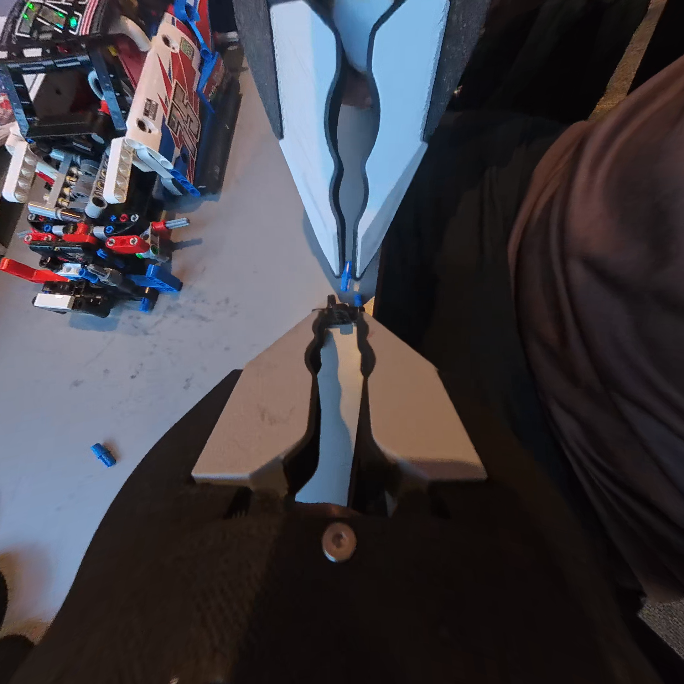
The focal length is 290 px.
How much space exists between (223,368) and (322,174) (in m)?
0.120

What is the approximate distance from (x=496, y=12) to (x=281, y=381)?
2.932 ft

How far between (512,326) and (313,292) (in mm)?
163

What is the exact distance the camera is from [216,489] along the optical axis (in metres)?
0.062

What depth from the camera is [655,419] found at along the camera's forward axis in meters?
0.145

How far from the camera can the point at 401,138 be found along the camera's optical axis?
0.381ft

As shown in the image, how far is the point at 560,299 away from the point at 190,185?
25.4 centimetres

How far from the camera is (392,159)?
120 mm

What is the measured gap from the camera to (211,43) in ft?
0.641

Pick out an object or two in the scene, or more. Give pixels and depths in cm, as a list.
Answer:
- white table [185, 370]: 17.8 cm
- blue pin [347, 280]: 15.1 cm

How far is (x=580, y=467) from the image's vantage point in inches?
7.93

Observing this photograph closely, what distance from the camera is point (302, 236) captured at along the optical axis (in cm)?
18.8

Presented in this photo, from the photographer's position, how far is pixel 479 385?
0.225 m

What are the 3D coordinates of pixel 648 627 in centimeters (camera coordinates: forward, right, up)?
(23.7, 25.3, -23.7)

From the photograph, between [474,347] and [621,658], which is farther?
[474,347]

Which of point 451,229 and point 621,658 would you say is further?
point 451,229

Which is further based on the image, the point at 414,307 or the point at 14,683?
the point at 414,307

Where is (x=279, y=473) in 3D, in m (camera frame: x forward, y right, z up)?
(0.067, -0.015, -0.031)
